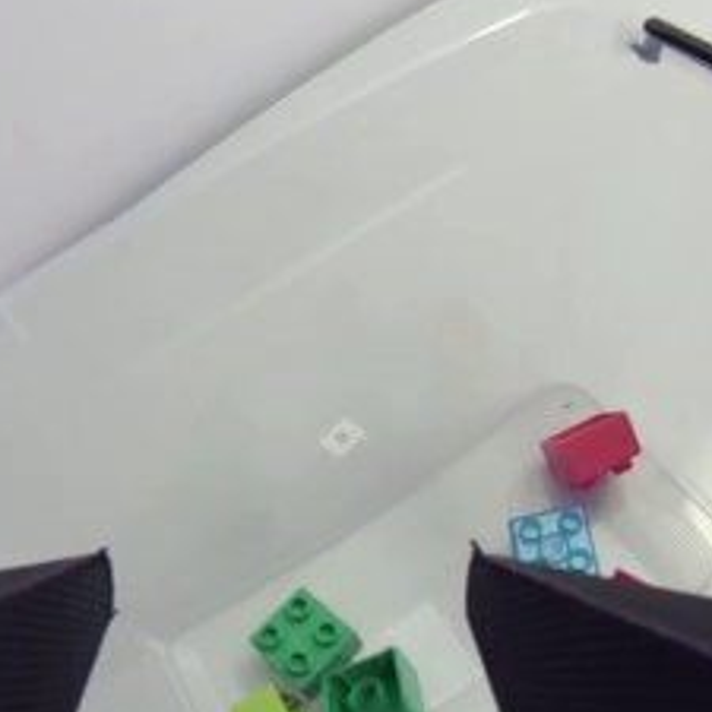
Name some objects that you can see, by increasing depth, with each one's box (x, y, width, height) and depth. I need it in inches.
- blue toy block: [509, 506, 92, 70]; 10.2 in
- green toy block: [250, 589, 111, 107]; 10.5 in

